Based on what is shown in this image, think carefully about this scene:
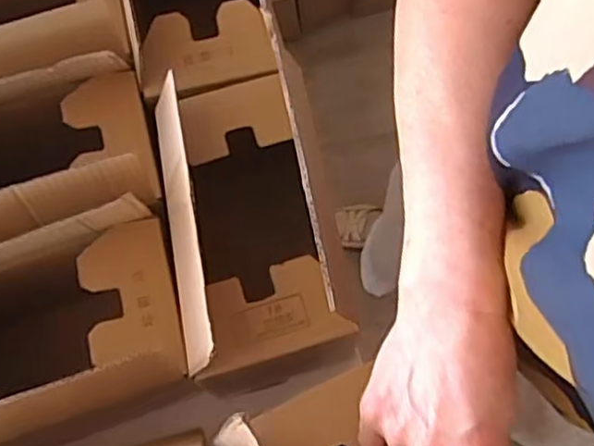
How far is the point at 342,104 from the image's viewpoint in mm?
1535

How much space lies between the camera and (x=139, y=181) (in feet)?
1.690

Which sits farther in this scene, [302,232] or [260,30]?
[302,232]

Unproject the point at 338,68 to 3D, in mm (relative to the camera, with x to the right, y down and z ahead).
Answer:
(95, -357, 1554)

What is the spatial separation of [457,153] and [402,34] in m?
0.075

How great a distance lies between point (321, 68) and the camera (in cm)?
155.0

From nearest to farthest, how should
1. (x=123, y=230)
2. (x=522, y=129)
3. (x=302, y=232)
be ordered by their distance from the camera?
1. (x=522, y=129)
2. (x=123, y=230)
3. (x=302, y=232)

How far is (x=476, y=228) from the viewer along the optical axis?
1.185 feet

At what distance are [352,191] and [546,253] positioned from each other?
1239mm

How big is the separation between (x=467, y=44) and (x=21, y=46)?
0.373 metres

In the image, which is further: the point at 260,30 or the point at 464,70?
the point at 260,30

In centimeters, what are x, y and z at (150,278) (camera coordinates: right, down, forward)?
(-11.3, 4.3, 51.4)

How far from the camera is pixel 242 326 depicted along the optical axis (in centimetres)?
49.6

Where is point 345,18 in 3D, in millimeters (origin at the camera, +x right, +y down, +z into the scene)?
(114, -490, 1610)

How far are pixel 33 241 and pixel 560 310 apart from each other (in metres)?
0.345

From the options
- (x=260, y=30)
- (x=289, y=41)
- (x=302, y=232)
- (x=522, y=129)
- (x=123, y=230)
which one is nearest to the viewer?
(x=522, y=129)

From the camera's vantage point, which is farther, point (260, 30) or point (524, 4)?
point (260, 30)

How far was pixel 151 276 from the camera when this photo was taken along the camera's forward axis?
1.693 ft

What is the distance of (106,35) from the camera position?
55.2 cm

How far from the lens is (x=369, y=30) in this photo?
160.7cm

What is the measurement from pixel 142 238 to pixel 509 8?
31.3 centimetres

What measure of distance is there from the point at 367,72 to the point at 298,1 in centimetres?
23.1

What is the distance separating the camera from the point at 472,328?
360mm
